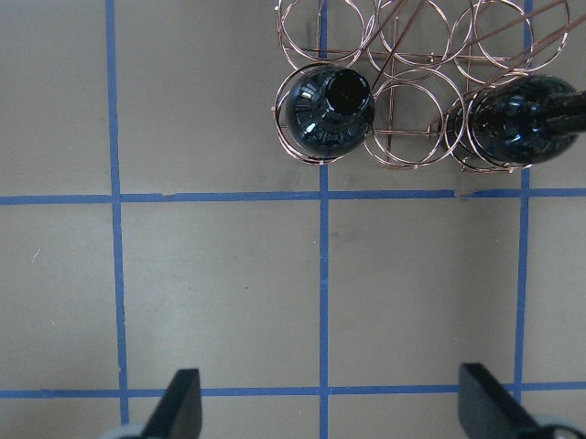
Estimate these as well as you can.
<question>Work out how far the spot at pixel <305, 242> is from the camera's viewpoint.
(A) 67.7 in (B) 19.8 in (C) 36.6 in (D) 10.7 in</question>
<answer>(B)</answer>
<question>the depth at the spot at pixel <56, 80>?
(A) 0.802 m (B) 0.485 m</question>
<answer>(B)</answer>
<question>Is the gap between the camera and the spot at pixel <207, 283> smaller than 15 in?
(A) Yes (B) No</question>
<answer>(B)</answer>
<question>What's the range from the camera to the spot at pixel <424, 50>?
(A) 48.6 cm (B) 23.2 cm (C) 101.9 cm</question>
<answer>(A)</answer>
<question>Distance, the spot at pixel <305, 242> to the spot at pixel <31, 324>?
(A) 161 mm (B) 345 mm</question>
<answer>(B)</answer>
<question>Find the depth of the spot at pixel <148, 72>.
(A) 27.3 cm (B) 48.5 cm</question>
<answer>(B)</answer>
